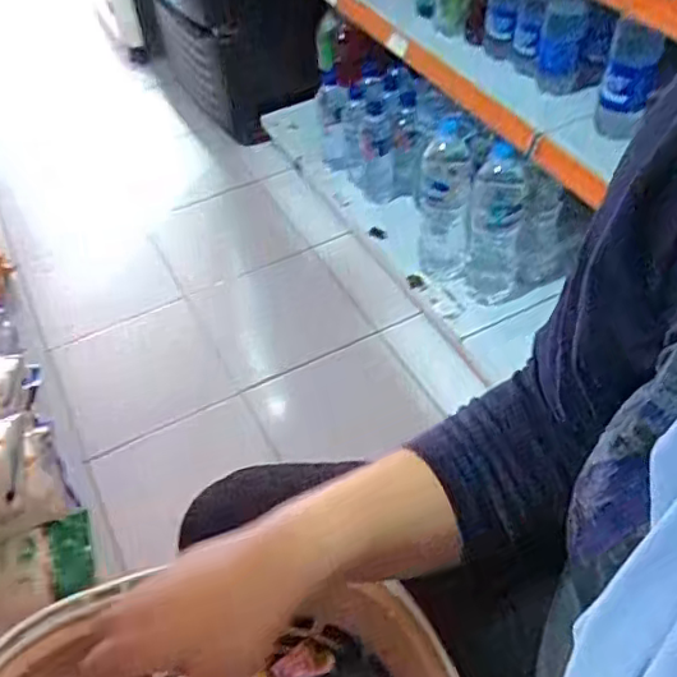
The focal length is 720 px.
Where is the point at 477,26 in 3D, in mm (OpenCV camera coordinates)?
(236, -532, 1233)

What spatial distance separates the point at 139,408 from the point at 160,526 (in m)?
0.27

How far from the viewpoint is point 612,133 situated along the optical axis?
1.00 m

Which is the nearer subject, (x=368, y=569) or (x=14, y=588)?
(x=368, y=569)

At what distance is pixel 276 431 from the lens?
1.49 m

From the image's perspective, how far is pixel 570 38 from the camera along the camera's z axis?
40.85 inches

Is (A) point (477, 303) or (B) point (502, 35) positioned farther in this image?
(A) point (477, 303)

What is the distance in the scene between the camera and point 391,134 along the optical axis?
1.45 m

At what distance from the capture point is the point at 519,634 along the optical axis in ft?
1.49

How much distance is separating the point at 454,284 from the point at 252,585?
40.95 inches

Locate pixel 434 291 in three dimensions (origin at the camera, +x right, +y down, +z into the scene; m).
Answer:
(0.182, -0.088, 1.368)

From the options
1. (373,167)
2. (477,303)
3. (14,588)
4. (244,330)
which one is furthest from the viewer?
(244,330)

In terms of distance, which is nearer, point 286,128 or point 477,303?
point 477,303

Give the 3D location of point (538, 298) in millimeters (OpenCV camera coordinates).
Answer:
(364, -73, 1319)

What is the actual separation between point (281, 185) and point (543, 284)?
67.7cm

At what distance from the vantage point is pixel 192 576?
387 mm

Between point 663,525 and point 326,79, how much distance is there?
4.896 ft

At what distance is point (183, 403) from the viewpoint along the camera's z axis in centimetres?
165.3

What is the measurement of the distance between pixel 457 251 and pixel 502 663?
97.0cm

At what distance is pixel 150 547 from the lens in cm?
141.4

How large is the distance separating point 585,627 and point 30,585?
0.93m

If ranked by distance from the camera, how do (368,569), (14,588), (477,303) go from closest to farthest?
(368,569)
(14,588)
(477,303)

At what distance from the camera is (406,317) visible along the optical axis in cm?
151.0
